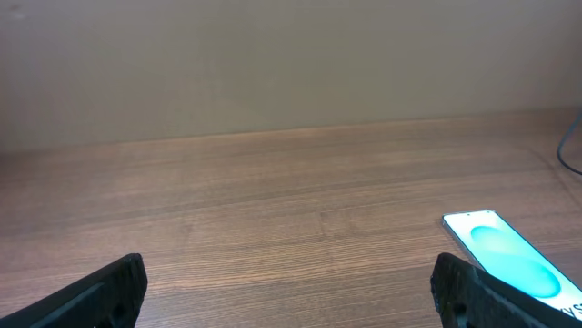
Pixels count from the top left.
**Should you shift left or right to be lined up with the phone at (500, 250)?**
Right

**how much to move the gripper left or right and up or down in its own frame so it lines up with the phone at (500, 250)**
Right 22.2 cm; down 14.5 cm

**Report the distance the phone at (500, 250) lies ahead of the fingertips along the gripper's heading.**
16.8 cm

